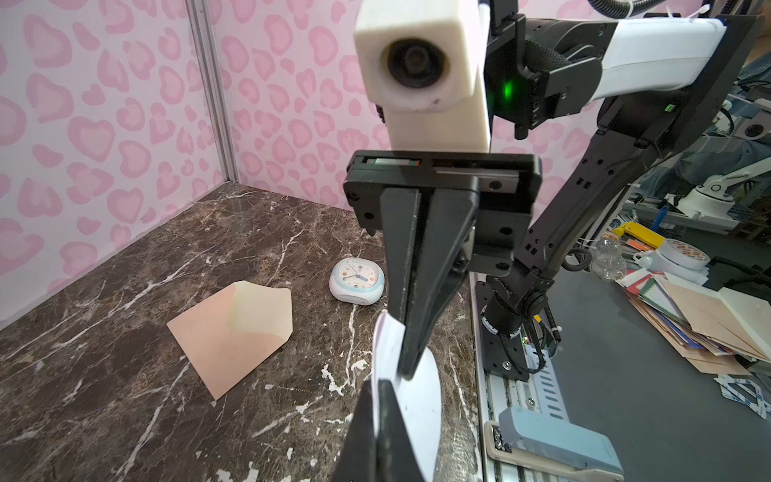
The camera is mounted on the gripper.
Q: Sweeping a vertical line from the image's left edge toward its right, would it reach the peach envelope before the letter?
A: yes
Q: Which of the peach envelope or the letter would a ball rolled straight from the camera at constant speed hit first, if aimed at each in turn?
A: the letter
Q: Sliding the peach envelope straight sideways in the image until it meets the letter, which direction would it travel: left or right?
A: right
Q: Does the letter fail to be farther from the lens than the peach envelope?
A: yes
